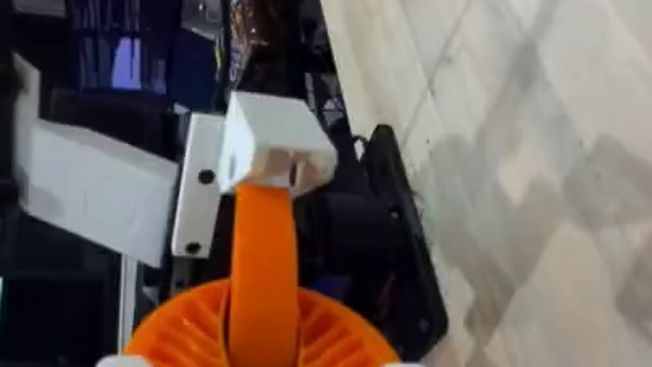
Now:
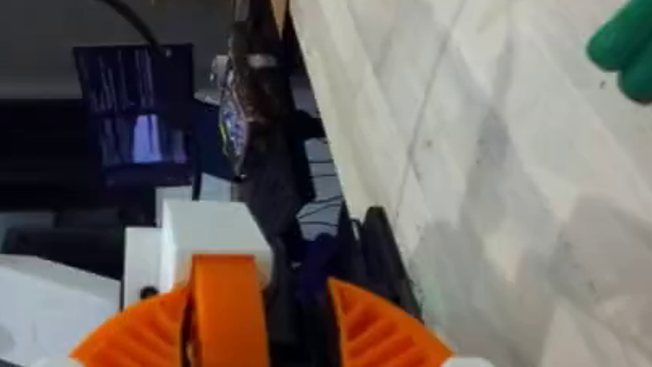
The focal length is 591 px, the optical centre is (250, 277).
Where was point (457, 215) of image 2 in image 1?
[472, 130]
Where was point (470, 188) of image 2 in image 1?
[489, 102]
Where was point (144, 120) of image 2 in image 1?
[127, 43]
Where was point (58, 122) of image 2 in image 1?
[30, 37]
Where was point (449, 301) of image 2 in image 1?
[453, 209]
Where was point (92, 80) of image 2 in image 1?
out of view
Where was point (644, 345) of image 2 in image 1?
[642, 225]
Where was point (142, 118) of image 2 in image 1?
[125, 41]
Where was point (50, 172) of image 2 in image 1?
hidden
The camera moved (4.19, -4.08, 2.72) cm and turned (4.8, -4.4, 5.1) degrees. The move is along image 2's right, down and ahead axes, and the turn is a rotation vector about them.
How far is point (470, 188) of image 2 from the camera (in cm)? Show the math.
Match in image 1: (489, 102)
Lens distortion: small
With the camera's turn undone = (489, 102) rotated by (-4.8, 4.4, -5.1) degrees = (523, 127)
Parallax in y = 127 - 188 = -61 px
Pixels from centre = 127 - 277 = -150 px
Depth = (focal length * move down - pixels from centre * move ahead) / parallax = (591 * (-4.08) - (-150) * 2.72) / (-61) = (-2411.28 - (-408)) / (-61) = -2003.28 / (-61) = 32.8 cm
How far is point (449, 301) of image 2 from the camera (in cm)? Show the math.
Match in image 1: (453, 209)
Lens distortion: small
With the camera's turn undone = (453, 209) rotated by (-4.8, 4.4, -5.1) degrees = (499, 237)
Parallax in y = 237 - 301 = -64 px
Pixels from centre = 237 - 277 = -40 px
Depth = (focal length * move down - pixels from centre * move ahead) / parallax = (591 * (-4.08) - (-40) * 2.72) / (-64) = (-2411.28 - (-108.8)) / (-64) = -2302.48 / (-64) = 36.0 cm
